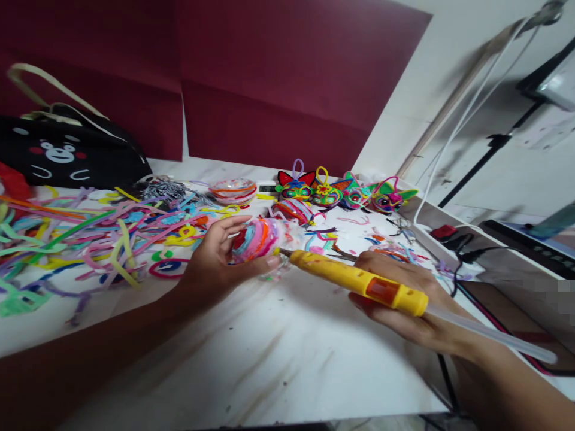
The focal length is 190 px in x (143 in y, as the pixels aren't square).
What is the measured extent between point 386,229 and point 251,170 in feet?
1.467

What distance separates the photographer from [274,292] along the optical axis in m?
0.270

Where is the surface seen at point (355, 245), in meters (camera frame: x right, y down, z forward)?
(0.148, 0.087, 0.401)

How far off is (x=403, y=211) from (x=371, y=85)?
46.5cm

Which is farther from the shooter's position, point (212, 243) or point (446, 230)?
point (446, 230)

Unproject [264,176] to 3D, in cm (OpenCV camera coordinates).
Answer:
(-6.9, -15.6, 57.6)

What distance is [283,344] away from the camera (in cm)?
21.0

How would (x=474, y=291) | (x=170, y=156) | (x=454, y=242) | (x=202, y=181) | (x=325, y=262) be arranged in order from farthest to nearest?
(x=202, y=181)
(x=170, y=156)
(x=454, y=242)
(x=474, y=291)
(x=325, y=262)

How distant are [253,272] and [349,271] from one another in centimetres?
8.5

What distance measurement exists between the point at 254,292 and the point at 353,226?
1.042 ft

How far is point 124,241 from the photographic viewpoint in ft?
0.907

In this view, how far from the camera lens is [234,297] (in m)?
0.255

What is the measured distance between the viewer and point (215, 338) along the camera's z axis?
20.6 centimetres

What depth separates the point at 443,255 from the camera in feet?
1.280

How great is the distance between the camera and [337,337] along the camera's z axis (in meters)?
0.224

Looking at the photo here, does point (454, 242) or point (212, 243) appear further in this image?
point (454, 242)

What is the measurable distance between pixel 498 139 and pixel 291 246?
0.722 metres

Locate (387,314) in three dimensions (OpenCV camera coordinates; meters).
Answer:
(0.074, 0.098, 0.135)

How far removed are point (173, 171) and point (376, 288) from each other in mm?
659

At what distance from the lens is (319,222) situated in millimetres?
451

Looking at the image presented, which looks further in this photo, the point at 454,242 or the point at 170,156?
the point at 170,156

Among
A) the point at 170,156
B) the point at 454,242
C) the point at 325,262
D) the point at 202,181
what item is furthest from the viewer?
the point at 202,181

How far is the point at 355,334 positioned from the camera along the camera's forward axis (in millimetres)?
230
